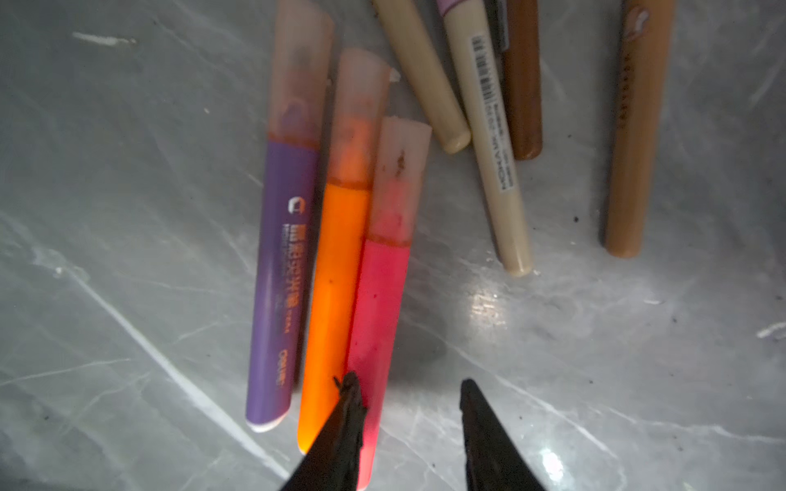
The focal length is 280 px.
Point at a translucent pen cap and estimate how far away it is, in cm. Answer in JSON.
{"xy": [304, 24], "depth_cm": 7.8}
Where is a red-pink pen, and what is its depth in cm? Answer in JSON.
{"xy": [405, 137], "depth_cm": 8.4}
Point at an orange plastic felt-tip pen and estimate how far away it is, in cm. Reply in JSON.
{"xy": [364, 72], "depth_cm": 8.2}
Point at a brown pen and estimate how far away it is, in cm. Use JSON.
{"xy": [656, 26], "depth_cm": 7.9}
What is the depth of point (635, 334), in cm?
11.1
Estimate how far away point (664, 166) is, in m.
0.097
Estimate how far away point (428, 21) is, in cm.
8.6
